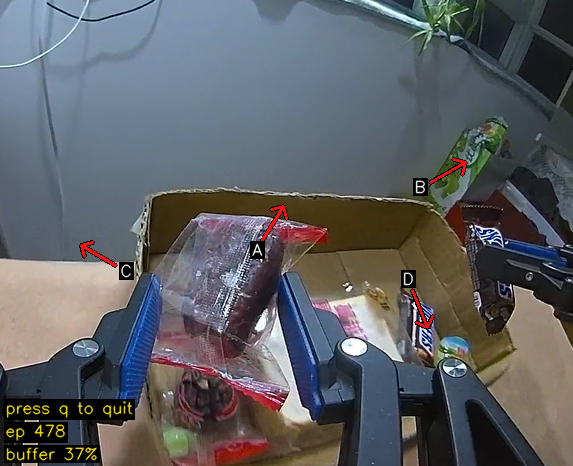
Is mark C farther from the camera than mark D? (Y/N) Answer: Y
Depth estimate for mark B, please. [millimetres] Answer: around 845 millimetres
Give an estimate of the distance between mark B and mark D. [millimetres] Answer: around 745 millimetres
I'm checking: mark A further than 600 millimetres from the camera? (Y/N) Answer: N
